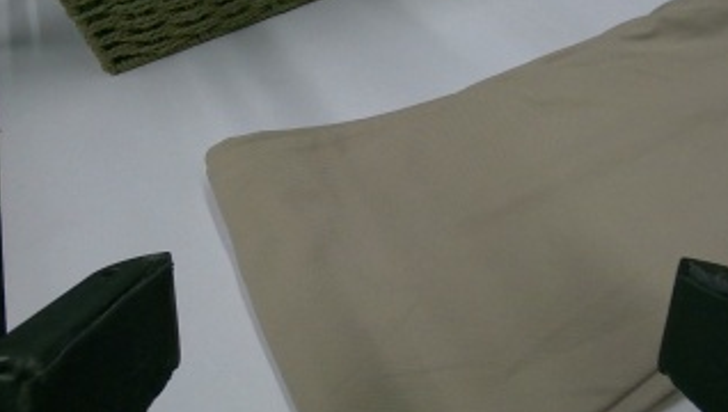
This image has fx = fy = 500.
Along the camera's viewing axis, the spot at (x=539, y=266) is 19.2 centimeters out.
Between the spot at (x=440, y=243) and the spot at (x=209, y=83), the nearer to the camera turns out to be the spot at (x=440, y=243).
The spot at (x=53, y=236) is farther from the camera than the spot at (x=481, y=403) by 7.6 centimeters.
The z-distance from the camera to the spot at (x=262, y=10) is 33.6 centimeters.
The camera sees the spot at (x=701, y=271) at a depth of 7.6 centimeters.
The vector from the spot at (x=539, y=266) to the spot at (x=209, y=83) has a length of 21.8 centimeters.
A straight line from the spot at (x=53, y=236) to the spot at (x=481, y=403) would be 21.0 centimeters long.
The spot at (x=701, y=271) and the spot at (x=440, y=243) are 13.0 centimeters apart.
